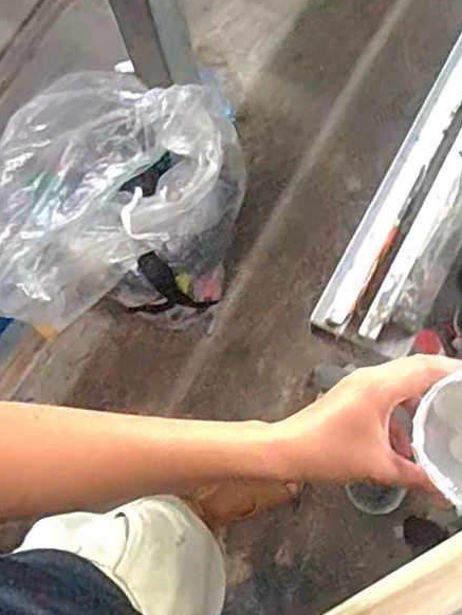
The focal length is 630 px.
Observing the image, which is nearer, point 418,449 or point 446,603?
point 418,449

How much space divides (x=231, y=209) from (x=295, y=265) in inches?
7.58

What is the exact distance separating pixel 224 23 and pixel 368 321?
130.6 cm

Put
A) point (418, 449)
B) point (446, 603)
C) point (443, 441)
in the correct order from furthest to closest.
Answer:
point (446, 603) > point (443, 441) > point (418, 449)

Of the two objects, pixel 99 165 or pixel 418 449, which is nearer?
pixel 418 449

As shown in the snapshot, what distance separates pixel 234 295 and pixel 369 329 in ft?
2.820

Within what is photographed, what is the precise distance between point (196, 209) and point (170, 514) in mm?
731

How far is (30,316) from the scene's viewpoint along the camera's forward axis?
1.344 m

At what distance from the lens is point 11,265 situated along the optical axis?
128.5cm

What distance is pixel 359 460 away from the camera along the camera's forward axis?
0.419m

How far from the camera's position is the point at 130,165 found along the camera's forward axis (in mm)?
1336

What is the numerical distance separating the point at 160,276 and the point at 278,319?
283mm

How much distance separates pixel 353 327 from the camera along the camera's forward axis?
0.586 meters

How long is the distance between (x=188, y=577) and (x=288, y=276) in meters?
0.887

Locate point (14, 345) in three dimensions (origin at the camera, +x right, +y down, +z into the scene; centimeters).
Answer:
(-44.8, 8.6, 136.0)

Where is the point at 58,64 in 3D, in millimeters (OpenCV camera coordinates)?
(-395, -558, 1575)

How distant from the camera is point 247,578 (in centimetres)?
125.0

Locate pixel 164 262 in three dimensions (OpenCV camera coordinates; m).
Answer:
(-0.134, -0.087, 1.346)

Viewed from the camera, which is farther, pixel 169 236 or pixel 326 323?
pixel 169 236

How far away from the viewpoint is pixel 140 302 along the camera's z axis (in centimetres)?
137.3

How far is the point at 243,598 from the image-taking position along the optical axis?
1230 millimetres

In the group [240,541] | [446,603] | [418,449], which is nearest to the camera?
[418,449]

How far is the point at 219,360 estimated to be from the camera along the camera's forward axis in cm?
144.7
